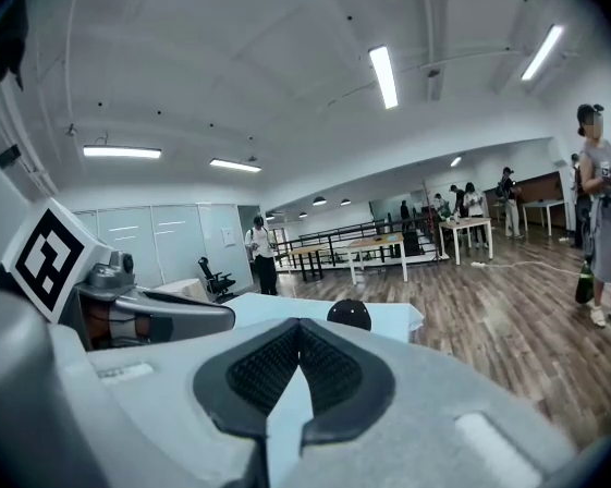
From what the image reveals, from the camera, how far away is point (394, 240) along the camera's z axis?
2472mm

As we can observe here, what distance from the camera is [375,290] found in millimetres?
2471

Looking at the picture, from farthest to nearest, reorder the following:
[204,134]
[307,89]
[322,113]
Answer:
1. [322,113]
2. [204,134]
3. [307,89]

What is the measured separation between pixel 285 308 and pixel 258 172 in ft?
16.022

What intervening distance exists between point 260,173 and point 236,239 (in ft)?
7.366

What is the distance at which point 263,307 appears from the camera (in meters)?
0.971

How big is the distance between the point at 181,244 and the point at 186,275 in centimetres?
64.5

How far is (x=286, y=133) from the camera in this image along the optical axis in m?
3.396

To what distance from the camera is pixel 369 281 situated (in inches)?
113.54

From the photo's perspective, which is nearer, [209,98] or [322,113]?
[209,98]

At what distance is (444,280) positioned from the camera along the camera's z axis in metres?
2.053

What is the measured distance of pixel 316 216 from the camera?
18.885 feet

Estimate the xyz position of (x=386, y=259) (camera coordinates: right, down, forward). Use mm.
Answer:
(1897, 383, 3645)

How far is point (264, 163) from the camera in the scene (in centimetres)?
460.4

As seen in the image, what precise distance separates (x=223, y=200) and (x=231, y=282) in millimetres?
2105

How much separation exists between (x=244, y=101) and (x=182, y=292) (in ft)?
10.689

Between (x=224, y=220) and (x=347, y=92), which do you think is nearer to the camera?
(x=347, y=92)

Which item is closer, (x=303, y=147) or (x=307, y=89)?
(x=307, y=89)

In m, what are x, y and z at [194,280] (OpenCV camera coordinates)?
(-1.879, 0.639, 2.428)

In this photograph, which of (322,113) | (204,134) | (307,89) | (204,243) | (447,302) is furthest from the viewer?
(204,243)

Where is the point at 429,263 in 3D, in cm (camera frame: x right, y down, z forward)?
(254.5, 41.3, 291.2)

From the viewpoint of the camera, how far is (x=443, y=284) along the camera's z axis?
1.951 m

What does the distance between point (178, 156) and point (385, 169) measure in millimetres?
4640
